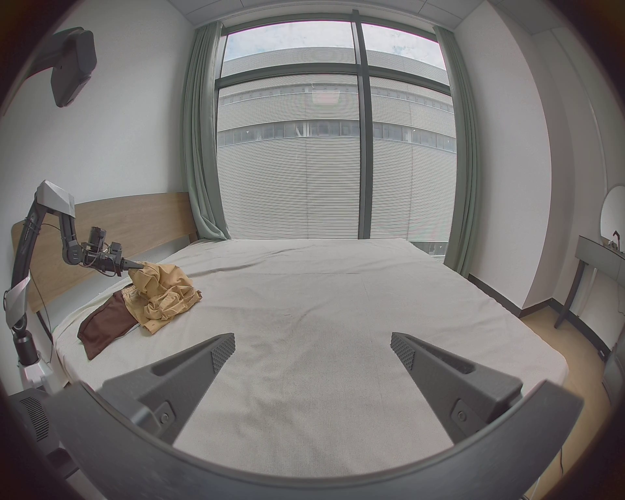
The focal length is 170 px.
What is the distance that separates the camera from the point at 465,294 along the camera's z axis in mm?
547

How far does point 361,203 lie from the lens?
143.5 cm

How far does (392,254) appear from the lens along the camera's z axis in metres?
1.040

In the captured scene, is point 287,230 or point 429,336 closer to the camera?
point 429,336

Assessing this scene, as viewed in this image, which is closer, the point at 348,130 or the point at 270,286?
the point at 270,286

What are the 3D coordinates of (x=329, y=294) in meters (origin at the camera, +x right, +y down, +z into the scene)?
(0.062, 0.169, 0.626)

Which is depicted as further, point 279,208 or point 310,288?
point 279,208

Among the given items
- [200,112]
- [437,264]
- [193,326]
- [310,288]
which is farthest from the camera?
[200,112]

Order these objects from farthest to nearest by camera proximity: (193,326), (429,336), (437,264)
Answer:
(437,264), (193,326), (429,336)

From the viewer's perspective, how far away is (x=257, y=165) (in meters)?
1.368

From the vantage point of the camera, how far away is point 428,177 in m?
1.291

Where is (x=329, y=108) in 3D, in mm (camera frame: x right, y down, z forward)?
(152, -1276, 1238)

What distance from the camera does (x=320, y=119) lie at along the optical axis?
1270 millimetres

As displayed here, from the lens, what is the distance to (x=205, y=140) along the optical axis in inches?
45.17

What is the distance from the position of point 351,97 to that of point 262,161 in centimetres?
103.2

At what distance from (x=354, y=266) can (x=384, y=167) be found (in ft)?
3.232

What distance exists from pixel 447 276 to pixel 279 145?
156.8cm

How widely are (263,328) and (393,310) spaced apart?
419mm

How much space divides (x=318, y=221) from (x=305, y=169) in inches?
19.08

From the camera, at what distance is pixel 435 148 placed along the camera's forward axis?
1207 millimetres

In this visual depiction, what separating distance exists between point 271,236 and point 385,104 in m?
1.623

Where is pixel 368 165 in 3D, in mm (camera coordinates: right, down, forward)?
(464, -715, 1287)

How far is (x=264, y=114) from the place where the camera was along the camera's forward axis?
1.238 metres
